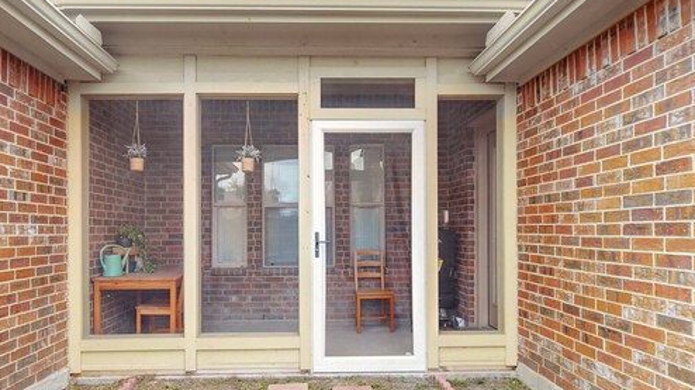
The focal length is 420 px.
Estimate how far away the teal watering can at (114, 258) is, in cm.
386.1
